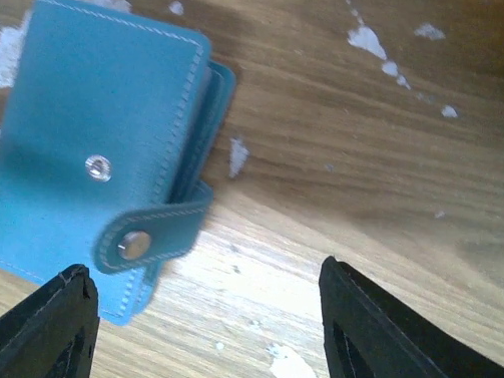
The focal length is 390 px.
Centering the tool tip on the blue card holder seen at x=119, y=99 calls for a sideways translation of 3 cm to the left.
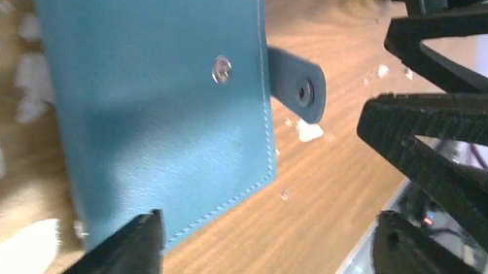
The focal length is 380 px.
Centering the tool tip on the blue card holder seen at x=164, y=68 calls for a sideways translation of 3 cm to the left.
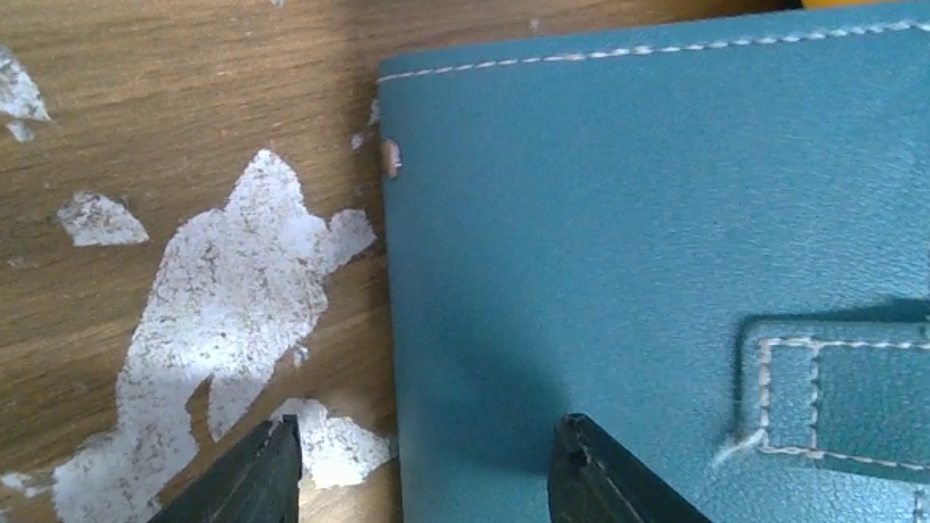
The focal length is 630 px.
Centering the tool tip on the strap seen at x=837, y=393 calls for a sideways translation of 5 cm to the right.
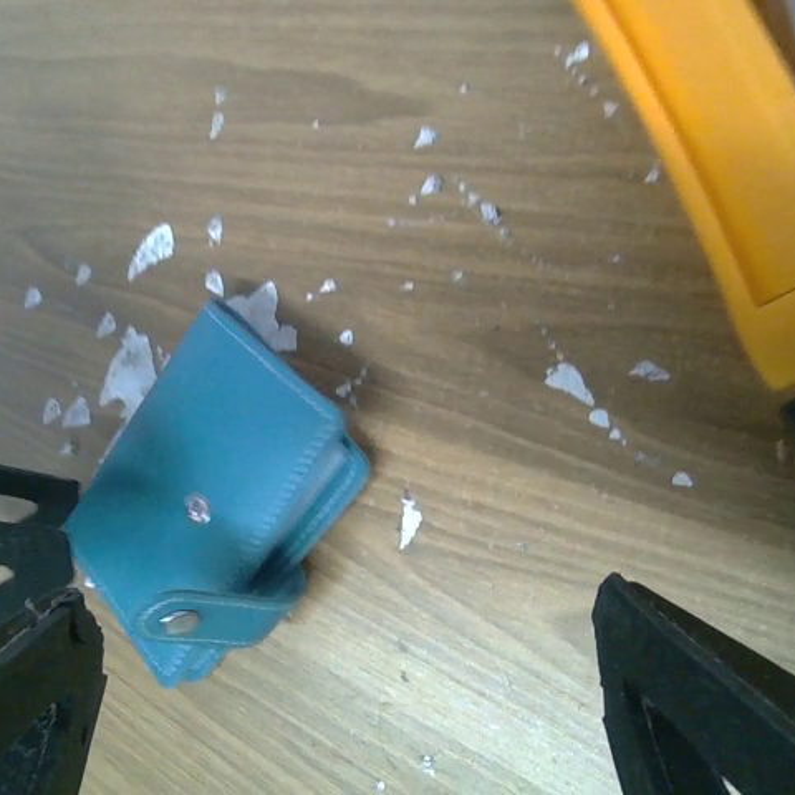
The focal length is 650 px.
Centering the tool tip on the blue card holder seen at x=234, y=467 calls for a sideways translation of 3 cm to the left.
